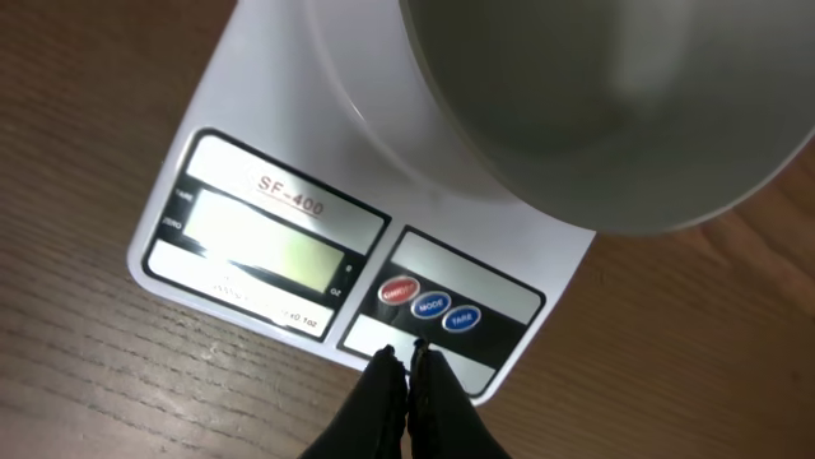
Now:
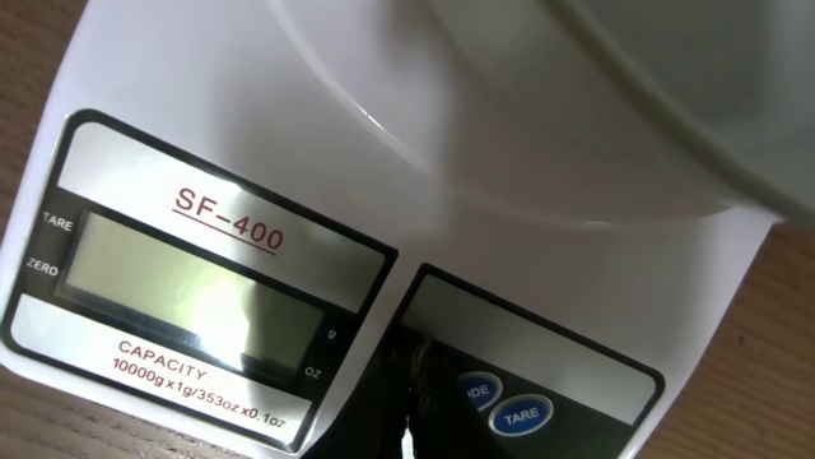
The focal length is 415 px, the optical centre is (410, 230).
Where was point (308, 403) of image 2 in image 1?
[332, 311]
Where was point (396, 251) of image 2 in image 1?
[390, 217]
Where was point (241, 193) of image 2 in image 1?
[299, 180]
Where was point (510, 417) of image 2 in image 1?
[455, 320]
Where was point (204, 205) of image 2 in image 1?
[275, 187]
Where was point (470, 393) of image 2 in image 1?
[432, 304]
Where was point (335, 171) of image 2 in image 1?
[356, 169]
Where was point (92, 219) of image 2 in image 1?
[204, 194]
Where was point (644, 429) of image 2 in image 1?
[533, 327]
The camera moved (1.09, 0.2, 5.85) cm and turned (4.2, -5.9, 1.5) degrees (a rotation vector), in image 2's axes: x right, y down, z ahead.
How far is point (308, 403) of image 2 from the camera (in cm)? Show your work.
Match in image 1: (332, 311)
Lens distortion: small
Corrected for the turn = (332, 311) rotated by (-4.2, 5.9, -1.5) degrees = (377, 343)
Disparity in x = 377 - 308 = 69 px
Pixels from centre = 377 - 410 = -33 px
Depth = (focal length * move right - pixels from centre * move ahead) / disparity = (415 * 1.09 - (-33) * 5.85) / 69 = (452.35 - (-193.05)) / 69 = 645.4 / 69 = 9.4 cm
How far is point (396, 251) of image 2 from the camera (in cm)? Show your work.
Match in image 1: (390, 217)
Lens distortion: small
Corrected for the turn = (390, 217) rotated by (-4.2, 5.9, -1.5) degrees = (433, 247)
Disparity in x = 433 - 396 = 37 px
Pixels from centre = 433 - 410 = 23 px
Depth = (focal length * move right - pixels from centre * move ahead) / disparity = (415 * 1.09 - 23 * 5.85) / 37 = (452.35 - 134.55) / 37 = 317.8 / 37 = 8.6 cm
